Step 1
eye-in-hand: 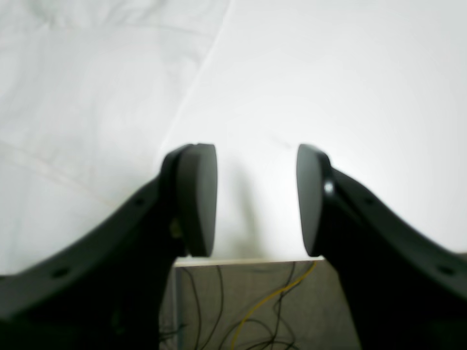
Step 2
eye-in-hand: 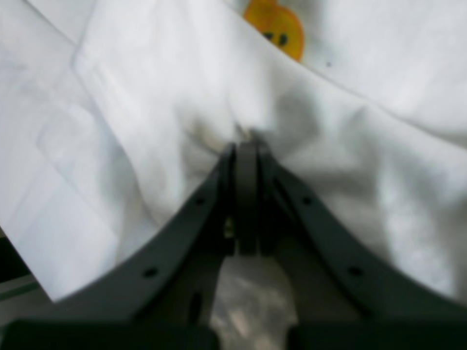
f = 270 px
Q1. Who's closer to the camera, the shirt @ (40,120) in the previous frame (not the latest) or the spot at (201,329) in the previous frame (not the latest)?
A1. The shirt @ (40,120) in the previous frame (not the latest) is nearer the lens.

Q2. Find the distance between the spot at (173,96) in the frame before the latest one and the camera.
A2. Its depth is about 20.8 cm.

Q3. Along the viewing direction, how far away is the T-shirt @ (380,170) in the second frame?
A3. 9.9 cm.

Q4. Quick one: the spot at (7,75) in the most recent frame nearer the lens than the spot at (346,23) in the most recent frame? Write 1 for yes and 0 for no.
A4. 0

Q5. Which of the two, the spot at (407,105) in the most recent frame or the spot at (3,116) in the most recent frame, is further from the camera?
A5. The farther one is the spot at (3,116) in the most recent frame.

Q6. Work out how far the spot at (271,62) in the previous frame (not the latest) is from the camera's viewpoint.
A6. Maybe 20.3 cm.

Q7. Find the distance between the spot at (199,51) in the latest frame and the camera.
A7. Approximately 13.4 cm.

